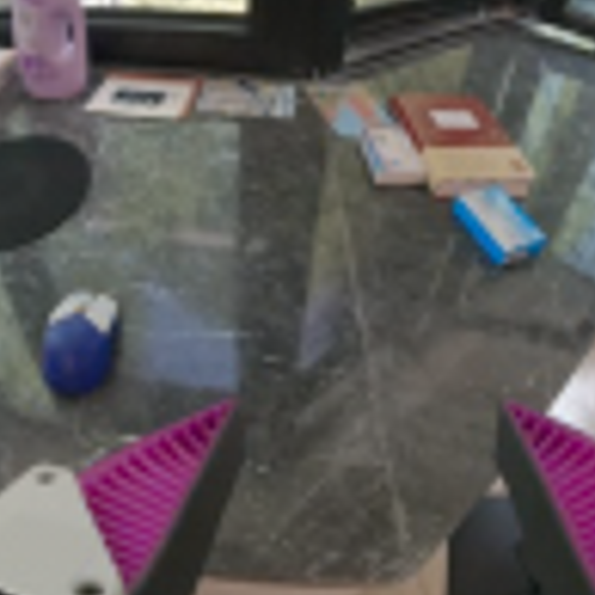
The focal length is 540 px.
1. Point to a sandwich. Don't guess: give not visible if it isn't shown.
not visible
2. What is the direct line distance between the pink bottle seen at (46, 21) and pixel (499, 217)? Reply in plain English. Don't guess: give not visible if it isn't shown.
The distance of the pink bottle seen at (46, 21) from pixel (499, 217) is about 68.5 cm.
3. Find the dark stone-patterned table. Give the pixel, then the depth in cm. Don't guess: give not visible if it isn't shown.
(297, 297), 54.6 cm
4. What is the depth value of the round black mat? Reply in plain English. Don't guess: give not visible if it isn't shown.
The round black mat appears at a camera distance of 60.6 cm.
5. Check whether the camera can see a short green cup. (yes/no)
no
